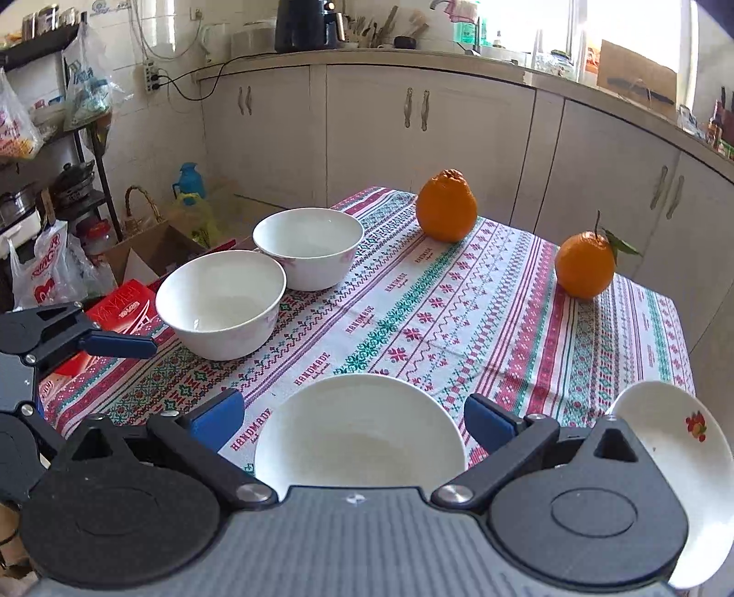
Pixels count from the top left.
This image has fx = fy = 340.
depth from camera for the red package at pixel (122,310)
about 20.6 inches
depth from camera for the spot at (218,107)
about 54.8 inches
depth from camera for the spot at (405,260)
about 15.6 inches
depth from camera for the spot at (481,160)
about 37.3 inches
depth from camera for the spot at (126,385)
about 9.6 inches
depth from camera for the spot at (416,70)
about 34.3 inches
